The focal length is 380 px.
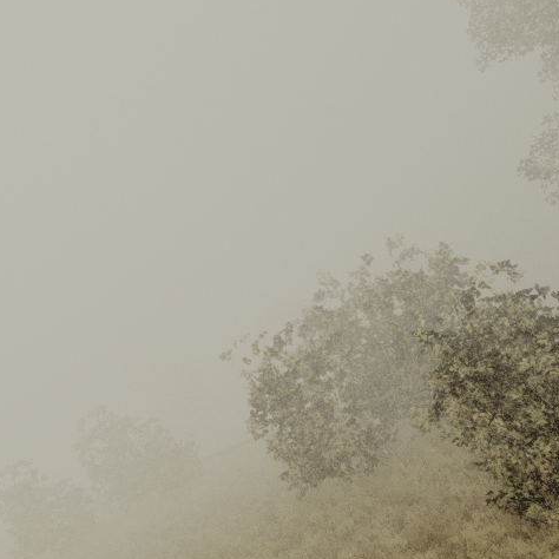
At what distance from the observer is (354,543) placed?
26.9ft

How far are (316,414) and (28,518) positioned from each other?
19984mm

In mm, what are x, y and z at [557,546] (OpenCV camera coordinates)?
(4501, 4344, 5577)

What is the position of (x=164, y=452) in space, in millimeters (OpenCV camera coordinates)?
(-7930, 12141, 25757)

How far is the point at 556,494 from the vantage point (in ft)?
19.7

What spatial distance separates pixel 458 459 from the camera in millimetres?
10648

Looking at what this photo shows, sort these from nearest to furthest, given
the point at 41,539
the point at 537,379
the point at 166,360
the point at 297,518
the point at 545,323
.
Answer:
1. the point at 537,379
2. the point at 545,323
3. the point at 297,518
4. the point at 41,539
5. the point at 166,360

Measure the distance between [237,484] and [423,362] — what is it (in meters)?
12.4

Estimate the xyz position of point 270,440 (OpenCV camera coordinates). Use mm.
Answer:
(-219, 4367, 9830)

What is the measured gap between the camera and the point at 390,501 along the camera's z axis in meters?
9.70

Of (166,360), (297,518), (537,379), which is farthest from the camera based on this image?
(166,360)

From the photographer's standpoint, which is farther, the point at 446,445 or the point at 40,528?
the point at 40,528

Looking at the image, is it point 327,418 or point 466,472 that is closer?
point 466,472

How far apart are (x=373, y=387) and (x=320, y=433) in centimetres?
477

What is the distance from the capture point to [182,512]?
18.2 m

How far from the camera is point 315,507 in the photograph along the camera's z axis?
425 inches

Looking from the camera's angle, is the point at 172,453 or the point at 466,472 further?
the point at 172,453

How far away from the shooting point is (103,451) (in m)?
24.8

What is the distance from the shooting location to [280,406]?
32.1ft

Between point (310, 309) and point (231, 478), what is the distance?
1476cm
